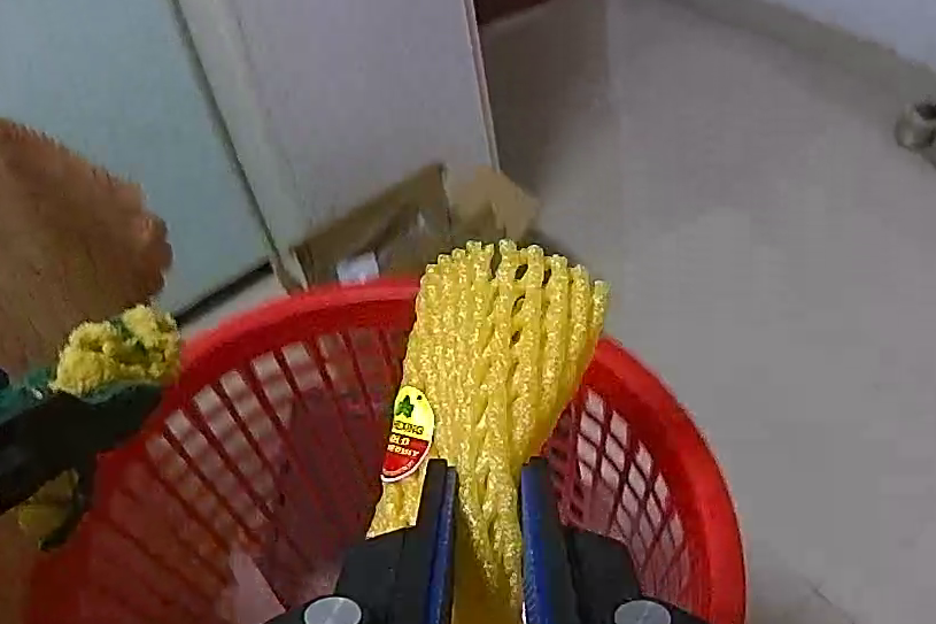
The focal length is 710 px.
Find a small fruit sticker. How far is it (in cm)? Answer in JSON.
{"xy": [414, 425], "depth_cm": 13.6}
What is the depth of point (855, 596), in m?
0.74
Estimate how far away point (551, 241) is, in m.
1.26
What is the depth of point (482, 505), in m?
0.12
